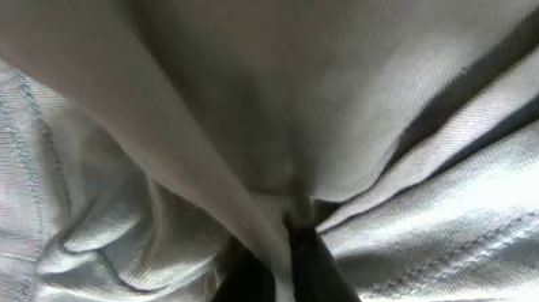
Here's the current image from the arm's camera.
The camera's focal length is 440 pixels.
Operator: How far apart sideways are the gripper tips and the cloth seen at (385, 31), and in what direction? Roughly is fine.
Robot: Should be 2 cm right.
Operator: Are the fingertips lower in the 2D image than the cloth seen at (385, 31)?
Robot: Yes.
